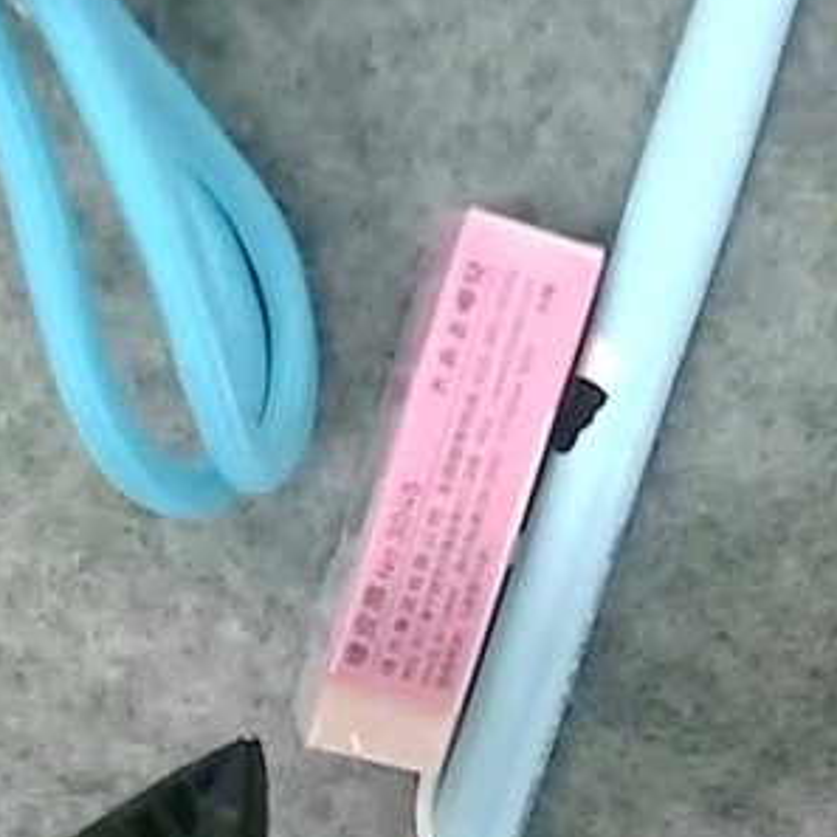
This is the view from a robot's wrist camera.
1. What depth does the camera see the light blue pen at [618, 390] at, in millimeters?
138 millimeters.
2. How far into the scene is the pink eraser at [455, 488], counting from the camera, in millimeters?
134 millimeters.
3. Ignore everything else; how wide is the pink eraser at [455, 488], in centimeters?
1.6 centimeters.
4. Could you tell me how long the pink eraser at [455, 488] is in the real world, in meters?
0.059 meters.
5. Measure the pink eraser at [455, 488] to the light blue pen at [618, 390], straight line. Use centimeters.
2.1 centimeters.
